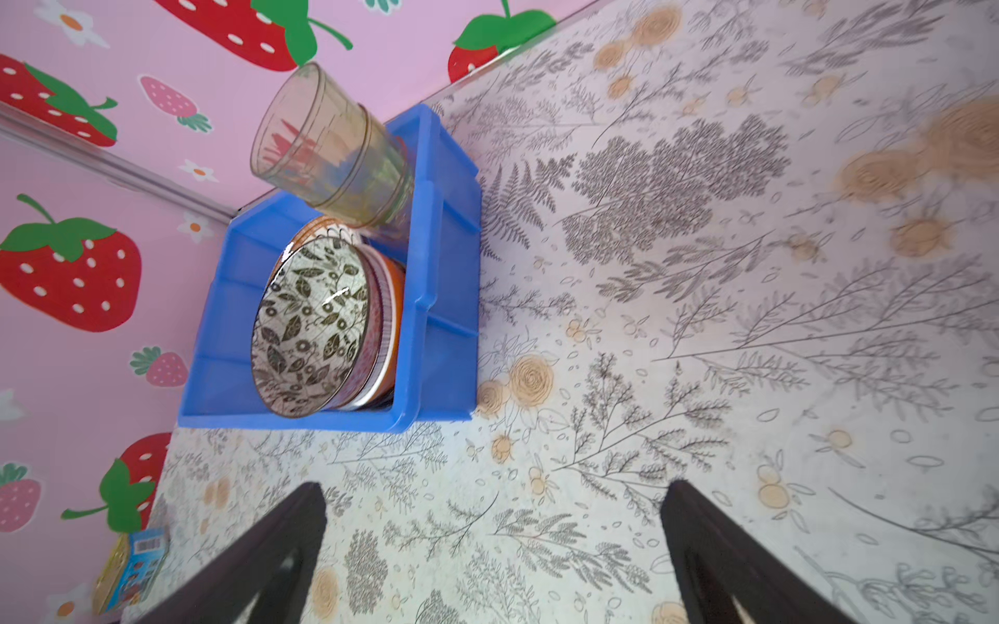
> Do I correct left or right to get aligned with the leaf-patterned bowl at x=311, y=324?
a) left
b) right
a
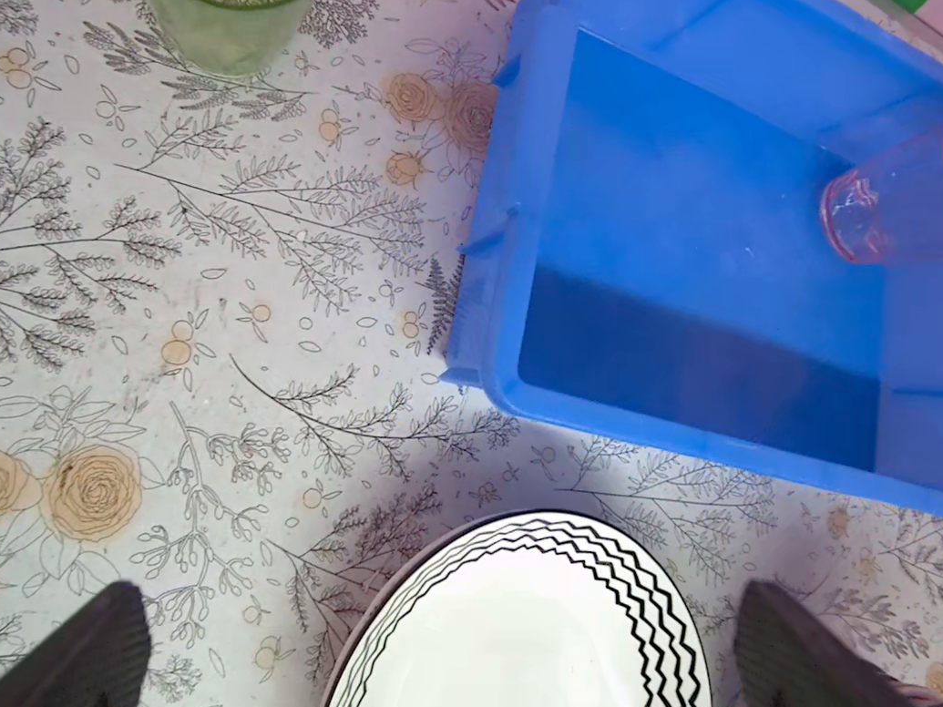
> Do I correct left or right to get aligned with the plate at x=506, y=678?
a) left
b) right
b
